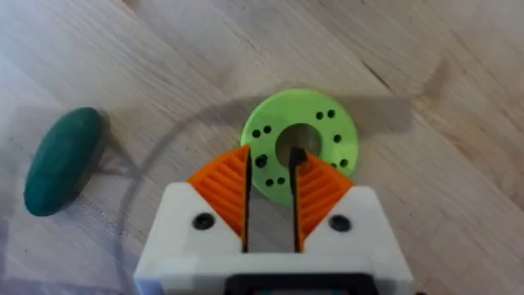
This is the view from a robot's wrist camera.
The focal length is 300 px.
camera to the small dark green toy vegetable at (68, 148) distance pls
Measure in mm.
207 mm

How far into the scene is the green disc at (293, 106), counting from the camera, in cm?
20.2 cm

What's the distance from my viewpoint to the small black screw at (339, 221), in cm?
14.4 cm

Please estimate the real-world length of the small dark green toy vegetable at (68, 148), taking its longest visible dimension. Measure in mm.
88 mm

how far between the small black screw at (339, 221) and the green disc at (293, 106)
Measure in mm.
87 mm

